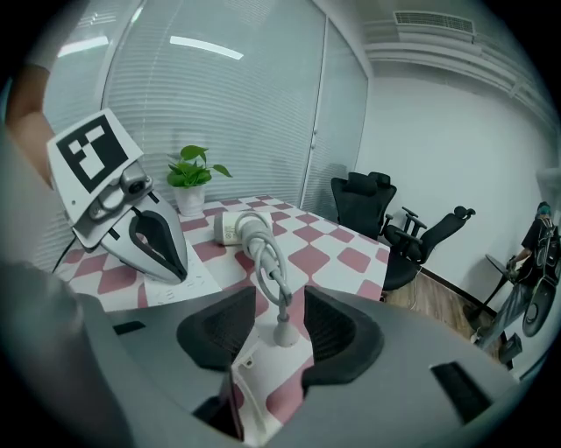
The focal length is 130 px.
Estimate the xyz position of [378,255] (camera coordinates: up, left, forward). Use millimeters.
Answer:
(-98, -270, 319)

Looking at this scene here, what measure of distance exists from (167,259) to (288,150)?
2.708ft

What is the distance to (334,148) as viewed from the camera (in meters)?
1.12

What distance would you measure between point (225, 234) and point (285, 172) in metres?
0.68

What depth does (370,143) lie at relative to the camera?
1538 millimetres

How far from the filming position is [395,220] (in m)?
1.62

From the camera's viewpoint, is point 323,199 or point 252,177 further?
point 323,199

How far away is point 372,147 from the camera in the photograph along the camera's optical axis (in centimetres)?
153.9

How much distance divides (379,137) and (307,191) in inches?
60.21

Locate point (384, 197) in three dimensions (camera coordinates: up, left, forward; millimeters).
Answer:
(324, -1406, 1550)

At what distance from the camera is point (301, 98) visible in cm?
66.2

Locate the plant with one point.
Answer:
[195, 171]

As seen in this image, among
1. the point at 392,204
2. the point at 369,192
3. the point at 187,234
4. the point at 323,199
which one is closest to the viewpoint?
the point at 187,234

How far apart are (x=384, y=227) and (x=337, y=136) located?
119.4 cm

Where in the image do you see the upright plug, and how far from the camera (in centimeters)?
(283, 333), 11.5 centimeters

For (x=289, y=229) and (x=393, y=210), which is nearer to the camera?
(x=289, y=229)

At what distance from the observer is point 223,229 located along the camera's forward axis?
0.25 metres

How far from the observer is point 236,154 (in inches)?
22.45

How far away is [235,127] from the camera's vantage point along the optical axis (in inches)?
20.06
